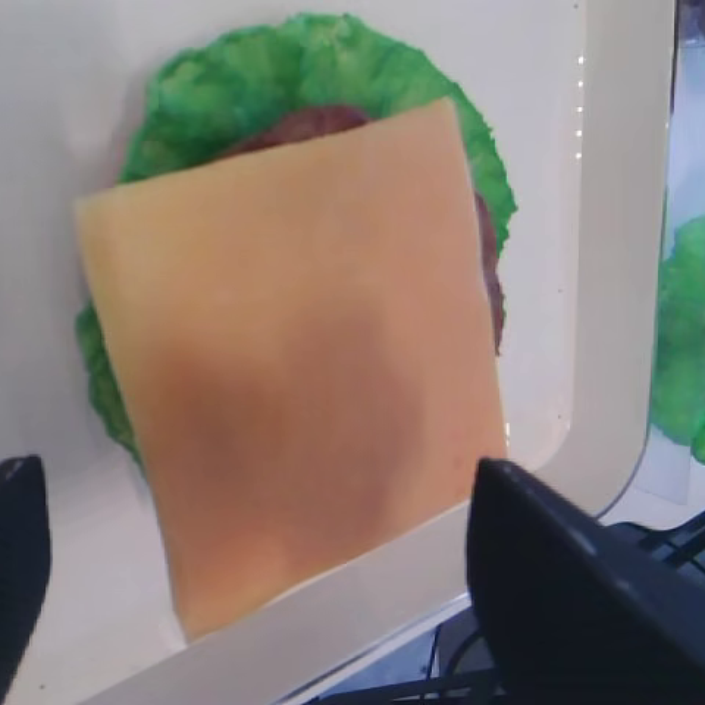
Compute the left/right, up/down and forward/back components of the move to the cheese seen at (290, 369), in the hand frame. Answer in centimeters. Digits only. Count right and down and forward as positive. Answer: +0.6, -1.1, +2.2
